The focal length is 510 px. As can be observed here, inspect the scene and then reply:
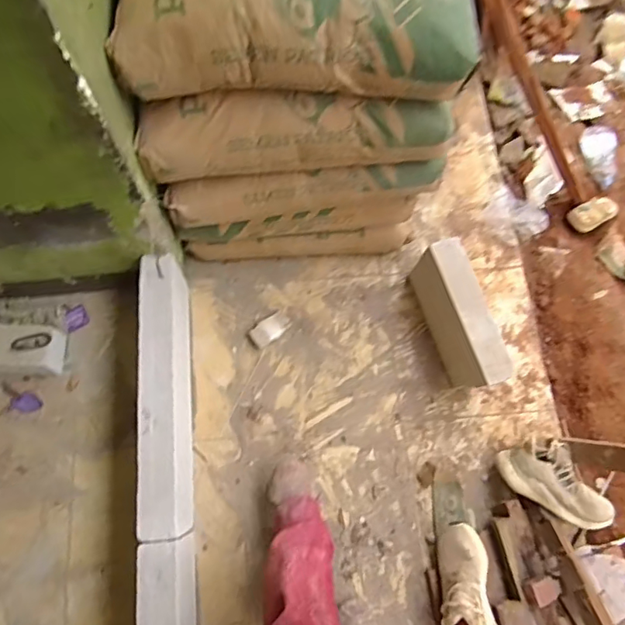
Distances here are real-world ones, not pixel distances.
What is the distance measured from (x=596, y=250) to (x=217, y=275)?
114.1 centimetres

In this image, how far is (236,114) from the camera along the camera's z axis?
0.891m

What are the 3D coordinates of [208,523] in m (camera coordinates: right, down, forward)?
(-0.243, 0.496, 1.200)

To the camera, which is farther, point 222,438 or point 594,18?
point 594,18

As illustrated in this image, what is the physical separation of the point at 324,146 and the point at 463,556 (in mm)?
925

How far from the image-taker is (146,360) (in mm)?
1113

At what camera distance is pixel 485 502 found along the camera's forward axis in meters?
1.248

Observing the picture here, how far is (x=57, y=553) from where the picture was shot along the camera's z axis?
1184mm

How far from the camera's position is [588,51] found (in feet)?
6.142

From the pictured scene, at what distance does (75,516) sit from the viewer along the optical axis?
1.210 meters

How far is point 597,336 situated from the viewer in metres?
1.427

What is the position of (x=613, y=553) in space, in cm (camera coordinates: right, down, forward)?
(71.7, 57.3, 121.6)

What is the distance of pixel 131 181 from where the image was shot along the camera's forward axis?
2.988ft

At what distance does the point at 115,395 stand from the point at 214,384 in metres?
0.253

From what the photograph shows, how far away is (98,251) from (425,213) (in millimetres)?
901

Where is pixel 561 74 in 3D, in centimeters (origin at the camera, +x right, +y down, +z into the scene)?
(90.0, -86.3, 185.0)

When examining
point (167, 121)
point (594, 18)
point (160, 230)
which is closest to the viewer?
point (167, 121)

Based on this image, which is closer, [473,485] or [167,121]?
[167,121]

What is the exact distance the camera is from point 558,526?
1238 mm

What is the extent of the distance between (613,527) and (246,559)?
920 mm

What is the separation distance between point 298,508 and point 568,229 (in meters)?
1.156

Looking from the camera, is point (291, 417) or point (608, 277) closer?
point (291, 417)

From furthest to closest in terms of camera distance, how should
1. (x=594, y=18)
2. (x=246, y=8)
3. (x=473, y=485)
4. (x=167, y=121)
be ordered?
(x=594, y=18) → (x=473, y=485) → (x=167, y=121) → (x=246, y=8)
